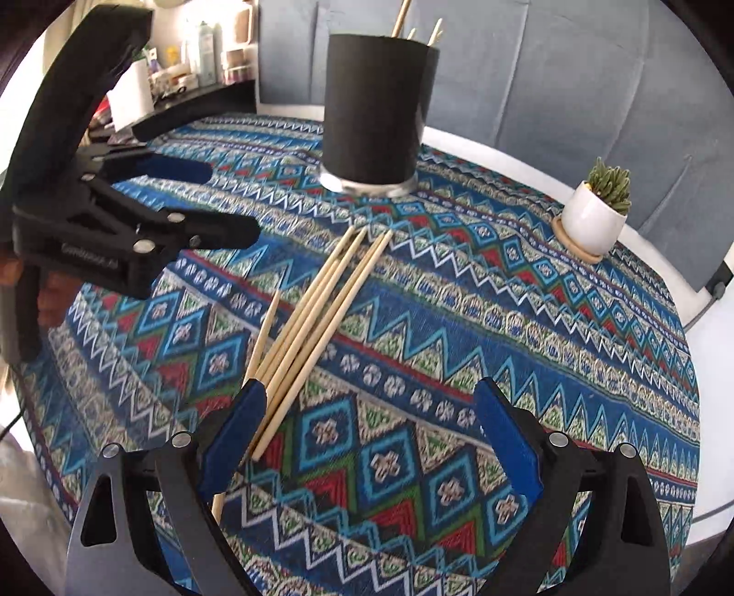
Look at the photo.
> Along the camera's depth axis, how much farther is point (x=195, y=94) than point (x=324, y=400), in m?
0.289m
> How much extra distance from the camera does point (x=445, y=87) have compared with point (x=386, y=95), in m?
0.183m
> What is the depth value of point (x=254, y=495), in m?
0.107m
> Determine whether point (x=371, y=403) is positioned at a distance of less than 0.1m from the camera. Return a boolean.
False
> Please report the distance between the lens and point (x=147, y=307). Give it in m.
0.164m
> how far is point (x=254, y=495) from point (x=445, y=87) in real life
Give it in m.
0.580m
